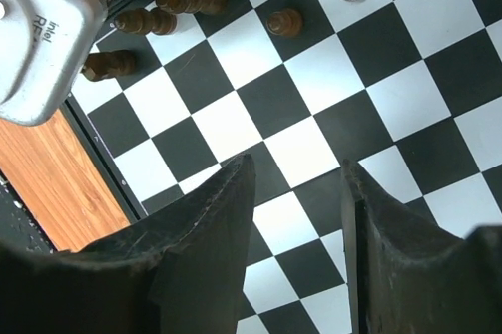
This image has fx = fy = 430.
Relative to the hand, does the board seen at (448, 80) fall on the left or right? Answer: Right.
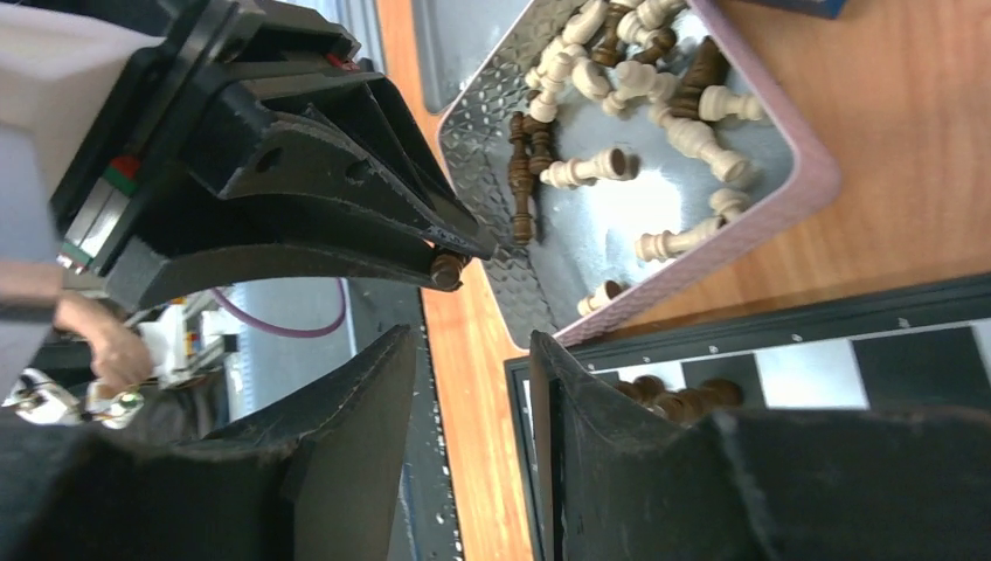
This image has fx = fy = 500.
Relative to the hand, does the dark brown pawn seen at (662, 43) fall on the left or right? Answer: Right.
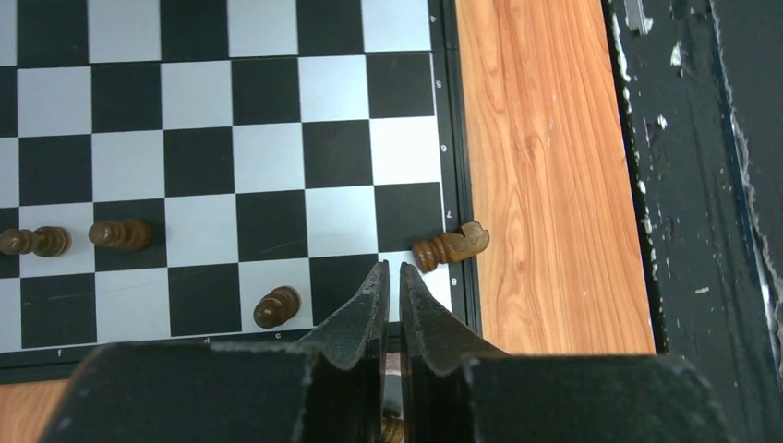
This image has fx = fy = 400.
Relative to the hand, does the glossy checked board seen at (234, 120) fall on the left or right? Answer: Left.
